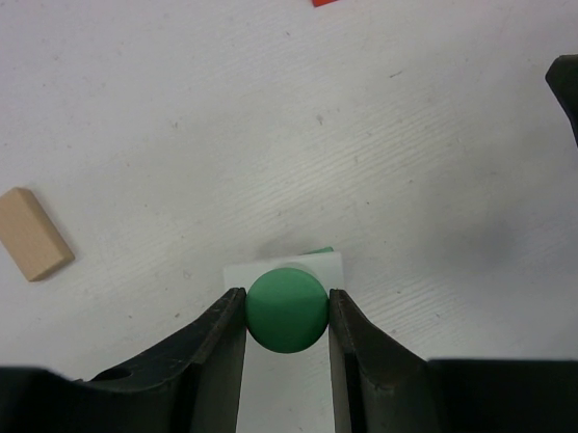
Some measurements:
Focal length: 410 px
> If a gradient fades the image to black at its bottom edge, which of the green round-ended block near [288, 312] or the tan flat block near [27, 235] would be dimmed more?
The green round-ended block
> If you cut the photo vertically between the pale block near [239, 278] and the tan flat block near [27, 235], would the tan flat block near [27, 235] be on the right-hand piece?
No
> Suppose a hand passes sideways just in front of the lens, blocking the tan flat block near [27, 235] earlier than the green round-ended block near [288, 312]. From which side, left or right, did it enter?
Left
